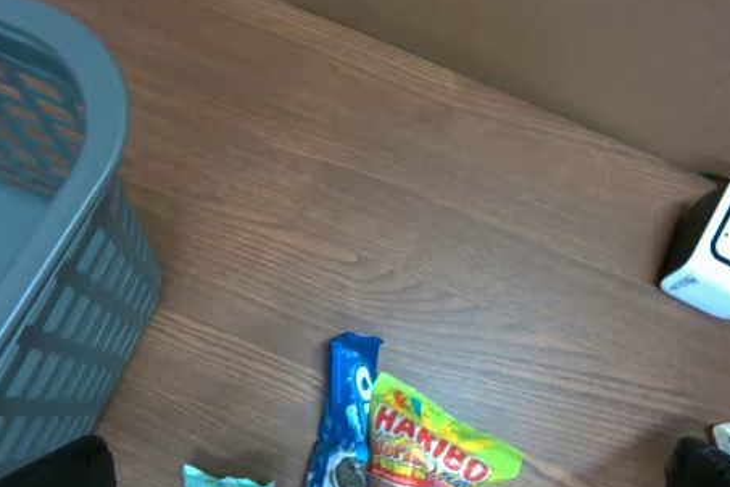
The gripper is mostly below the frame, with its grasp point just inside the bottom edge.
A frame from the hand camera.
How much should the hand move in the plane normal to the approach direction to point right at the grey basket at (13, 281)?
left by 15.7 cm and down by 2.4 cm

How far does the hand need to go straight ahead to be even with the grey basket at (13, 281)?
12.8 cm

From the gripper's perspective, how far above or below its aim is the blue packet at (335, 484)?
down by 27.5 cm

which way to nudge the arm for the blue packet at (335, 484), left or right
left

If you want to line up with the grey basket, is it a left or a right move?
left

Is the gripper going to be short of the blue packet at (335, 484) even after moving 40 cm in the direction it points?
no

